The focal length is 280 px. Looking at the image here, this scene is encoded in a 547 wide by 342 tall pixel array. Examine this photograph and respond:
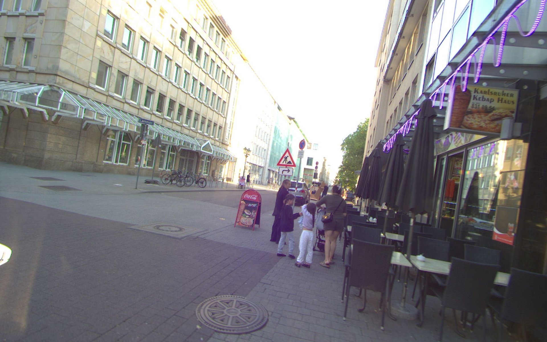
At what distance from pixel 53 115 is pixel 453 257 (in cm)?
1842

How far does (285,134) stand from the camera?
232 feet

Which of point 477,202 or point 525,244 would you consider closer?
point 525,244

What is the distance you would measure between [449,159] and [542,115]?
3.54 meters

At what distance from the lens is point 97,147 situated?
58.9 ft

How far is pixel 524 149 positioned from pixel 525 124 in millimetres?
380

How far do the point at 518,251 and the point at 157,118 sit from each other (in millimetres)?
23935

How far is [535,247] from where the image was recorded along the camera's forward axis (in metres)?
3.83

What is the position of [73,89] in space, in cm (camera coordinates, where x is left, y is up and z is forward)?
(1135, 484, 1585)

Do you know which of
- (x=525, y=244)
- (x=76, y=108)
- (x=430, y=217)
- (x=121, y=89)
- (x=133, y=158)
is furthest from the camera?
(x=133, y=158)

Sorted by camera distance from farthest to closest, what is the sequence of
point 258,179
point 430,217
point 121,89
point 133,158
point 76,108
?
point 258,179
point 133,158
point 121,89
point 76,108
point 430,217

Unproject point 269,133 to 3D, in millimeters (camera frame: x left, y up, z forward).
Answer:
(1057, 8640, 55891)

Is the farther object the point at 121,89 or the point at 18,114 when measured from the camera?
the point at 121,89

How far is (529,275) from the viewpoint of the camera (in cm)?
379

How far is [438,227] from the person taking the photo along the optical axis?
286 inches

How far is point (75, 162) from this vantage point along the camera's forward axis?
16.5 meters

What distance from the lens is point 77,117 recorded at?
14.7 metres

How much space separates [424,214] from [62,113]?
17.6m

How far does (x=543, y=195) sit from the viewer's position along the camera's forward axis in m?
3.83

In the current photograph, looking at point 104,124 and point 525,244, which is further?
point 104,124

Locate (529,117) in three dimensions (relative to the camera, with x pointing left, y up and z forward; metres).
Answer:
(-3.63, 0.84, 4.01)

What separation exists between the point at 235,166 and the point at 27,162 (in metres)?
28.2

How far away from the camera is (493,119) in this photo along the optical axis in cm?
430
